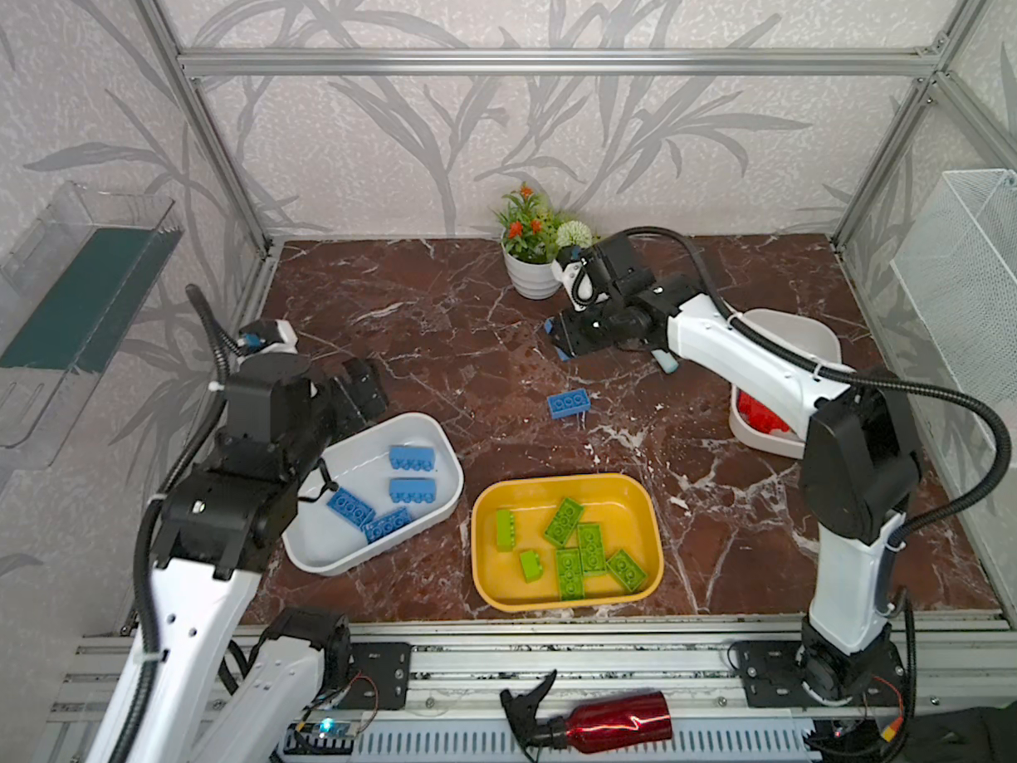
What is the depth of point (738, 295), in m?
1.155
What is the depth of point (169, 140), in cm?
97.6
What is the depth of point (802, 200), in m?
1.213
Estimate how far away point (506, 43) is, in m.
0.958
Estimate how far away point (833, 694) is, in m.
0.670
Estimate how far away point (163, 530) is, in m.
0.451
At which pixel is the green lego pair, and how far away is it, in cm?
(589, 557), 82.1 cm
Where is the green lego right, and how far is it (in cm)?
(561, 527), 84.5 cm
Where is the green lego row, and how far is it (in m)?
(531, 568), 0.806 m
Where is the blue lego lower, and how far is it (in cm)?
(404, 487), 91.6 cm
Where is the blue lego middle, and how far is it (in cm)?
(403, 457), 90.7 cm
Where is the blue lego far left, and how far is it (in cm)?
(374, 525), 85.7 cm
